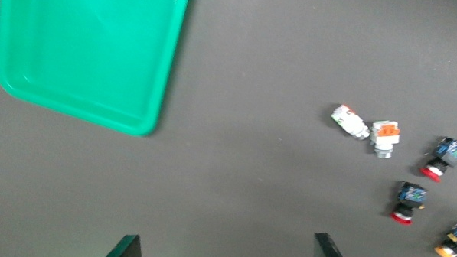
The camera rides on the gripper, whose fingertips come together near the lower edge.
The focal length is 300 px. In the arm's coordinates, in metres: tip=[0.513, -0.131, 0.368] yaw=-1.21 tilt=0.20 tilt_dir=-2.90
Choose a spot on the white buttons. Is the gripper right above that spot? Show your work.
White buttons: at (350, 121)
Where the gripper would land: (245, 116)
Offset right in the image ≈ 0.171 m
Offset up in the image ≈ -0.003 m
Image right, in the arm's axes = (cos(yaw), sin(yaw)) = (cos(-1.21), sin(-1.21)) = (0.353, -0.936)
Image up, in the arm's axes = (-sin(yaw), cos(yaw)) = (0.936, 0.353)
Move = offset right × image right + offset up × image up = 0.171 × (0.353, -0.936) + (-0.003) × (0.936, 0.353) = (0.058, -0.161) m
New position = tip + move = (0.513, -0.131) + (0.058, -0.161) = (0.571, -0.292) m
Distance to move = √(0.058² + (-0.161)²) = 0.171 m
Lined up (within 0.02 m)? 0.171 ≥ 0.02, so no
